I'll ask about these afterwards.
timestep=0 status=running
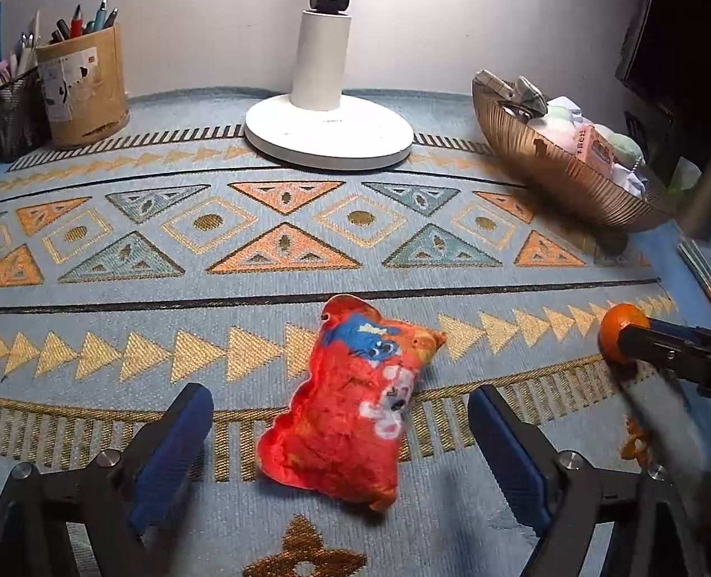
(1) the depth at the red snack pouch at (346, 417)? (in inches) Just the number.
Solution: 4.5
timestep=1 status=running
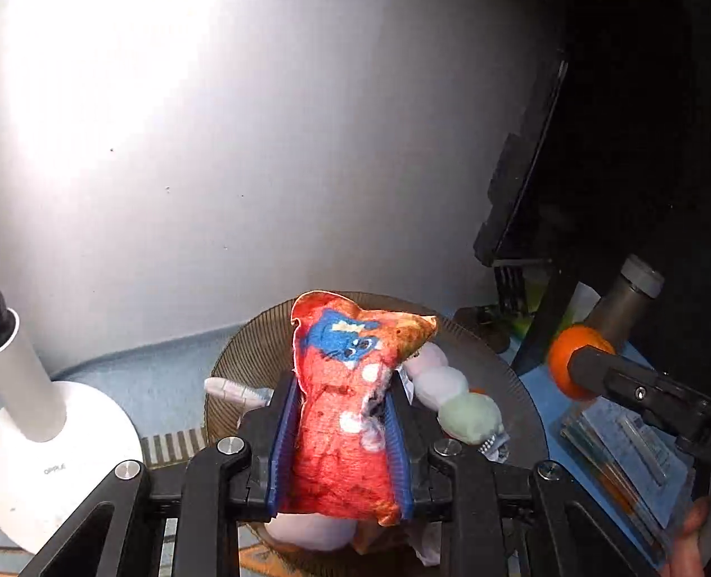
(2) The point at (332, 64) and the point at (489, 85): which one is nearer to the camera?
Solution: point at (332, 64)
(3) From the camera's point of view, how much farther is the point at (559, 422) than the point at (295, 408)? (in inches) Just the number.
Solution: 10.2
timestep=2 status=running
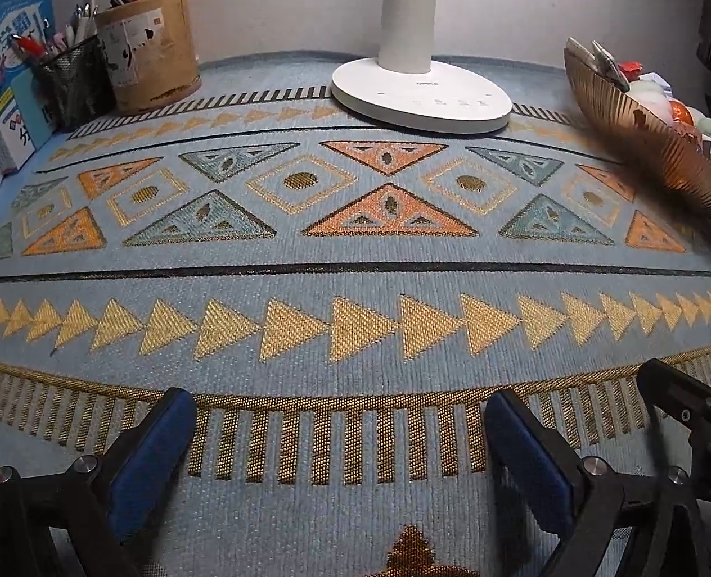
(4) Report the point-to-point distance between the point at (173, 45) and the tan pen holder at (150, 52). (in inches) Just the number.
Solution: 0.9
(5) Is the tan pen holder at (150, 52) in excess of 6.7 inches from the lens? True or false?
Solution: True.
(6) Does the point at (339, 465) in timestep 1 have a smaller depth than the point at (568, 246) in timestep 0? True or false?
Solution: True.
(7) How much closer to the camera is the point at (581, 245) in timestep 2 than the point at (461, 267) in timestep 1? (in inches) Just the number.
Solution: 10.7
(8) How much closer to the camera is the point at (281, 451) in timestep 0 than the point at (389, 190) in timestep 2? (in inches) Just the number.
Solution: 2.7
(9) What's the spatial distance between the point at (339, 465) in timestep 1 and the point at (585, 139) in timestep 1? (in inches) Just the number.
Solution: 11.4
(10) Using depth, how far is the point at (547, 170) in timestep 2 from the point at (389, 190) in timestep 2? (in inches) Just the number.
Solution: 5.1
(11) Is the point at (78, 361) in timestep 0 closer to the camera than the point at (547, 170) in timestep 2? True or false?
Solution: True.
